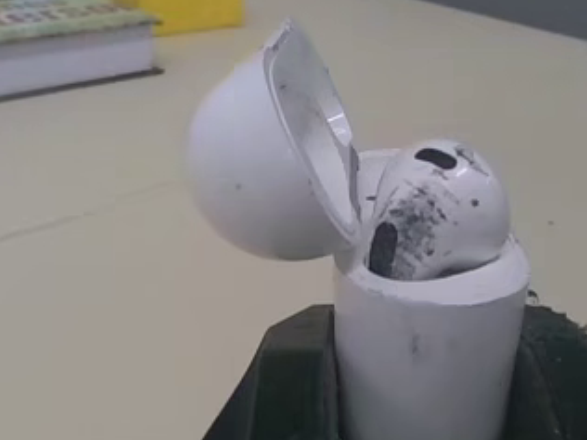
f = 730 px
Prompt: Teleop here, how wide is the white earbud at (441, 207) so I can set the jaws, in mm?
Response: 14 mm.

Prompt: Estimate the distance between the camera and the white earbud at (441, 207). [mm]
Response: 72 mm.

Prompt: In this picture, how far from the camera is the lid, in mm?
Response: 68 mm.

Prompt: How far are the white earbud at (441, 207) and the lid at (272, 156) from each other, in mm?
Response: 17 mm.

